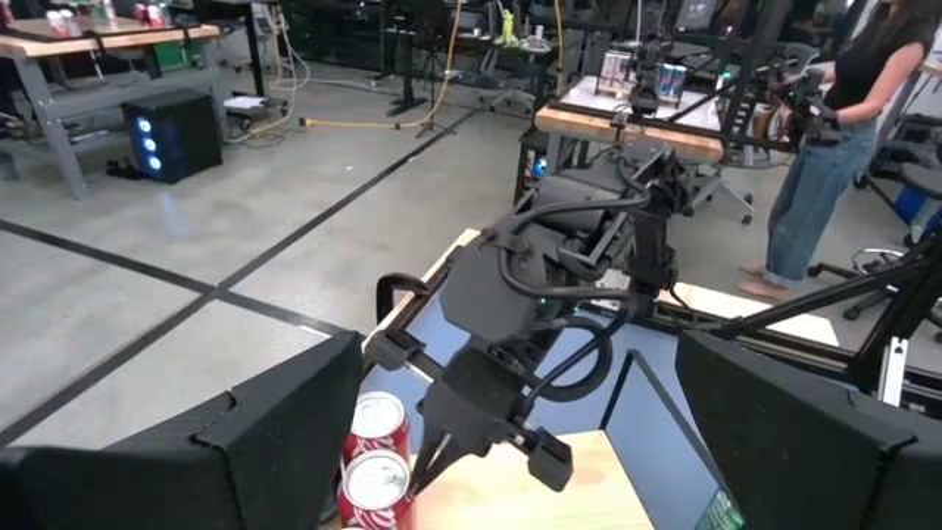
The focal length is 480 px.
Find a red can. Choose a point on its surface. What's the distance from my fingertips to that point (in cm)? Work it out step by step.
Where the fingertips would meet: at (520, 353), depth ~ 11.0 cm
Red can: at (374, 501), depth ~ 37.5 cm
Ahead = object depth - fingertip depth = 37.5 - 11.0 = 26.5 cm
Right of the fingertips ~ -9.0 cm
Down from the fingertips ~ 16.4 cm
Straight-line distance = sqrt(ahead**2 + right**2 + down**2) = sqrt(26.5**2 + (-9.0)**2 + 16.4**2) = 32.4 cm
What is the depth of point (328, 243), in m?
2.56
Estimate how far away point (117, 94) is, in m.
2.76
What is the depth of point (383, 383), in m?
0.69
